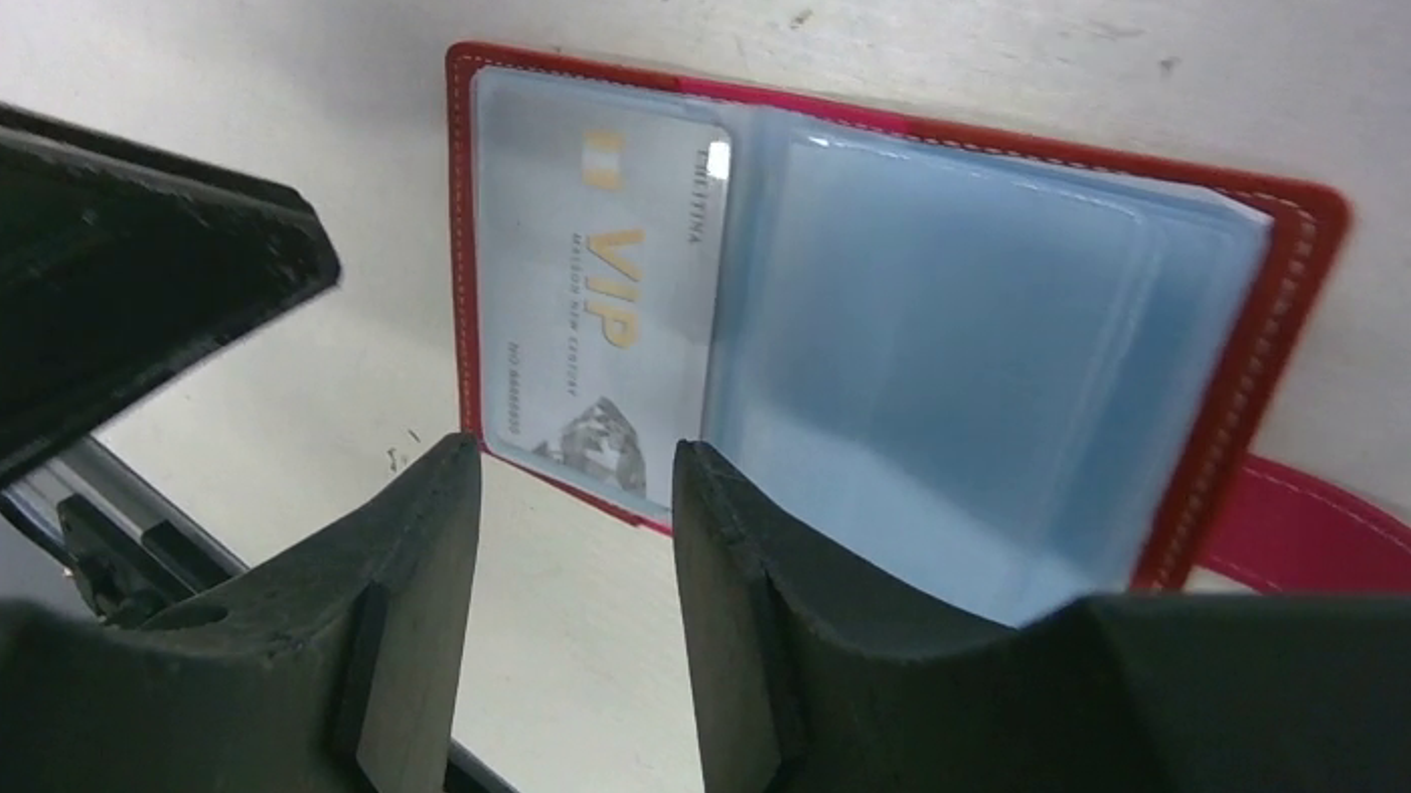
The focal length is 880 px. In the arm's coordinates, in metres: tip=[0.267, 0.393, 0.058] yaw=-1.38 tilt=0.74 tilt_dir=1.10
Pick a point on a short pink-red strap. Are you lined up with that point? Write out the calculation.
Short pink-red strap: at (1299, 538)
Where the gripper would land if lowered vertically: (702, 357)
Gap right in the picture ≈ 0.103 m
Gap up in the picture ≈ 0.000 m
Picture right, in the arm's axes = (cos(yaw), sin(yaw)) = (cos(-1.38), sin(-1.38)) = (0.190, -0.982)
Picture up, in the arm's axes = (-sin(yaw), cos(yaw)) = (0.982, 0.190)
Move = gap right × picture right + gap up × picture up = 0.103 × (0.190, -0.982) + 0.000 × (0.982, 0.190) = (0.020, -0.101) m
New position = tip + move = (0.267, 0.393) + (0.020, -0.101) = (0.287, 0.292) m
Distance to move = √(0.020² + (-0.101)²) = 0.103 m
Lined up (within 0.02 m)? 0.103 ≥ 0.02, so no
